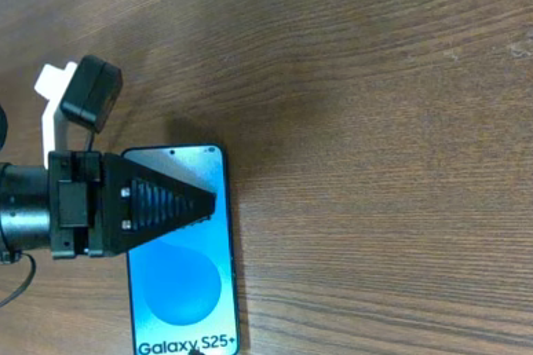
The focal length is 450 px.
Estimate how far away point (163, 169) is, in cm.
33.0
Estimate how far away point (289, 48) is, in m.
0.305
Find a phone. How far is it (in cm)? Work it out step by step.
Position in the image: (181, 264)
Endpoints: (126, 258), (232, 250)
Apparent span = √((232 − 126)² + (258 − 250)²) = 106 px
Real span ≈ 7.7 cm
Distance = focal length × real span / apparent span = 450 × 7.7 / 106 = 32.7 cm
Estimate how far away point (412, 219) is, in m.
0.256
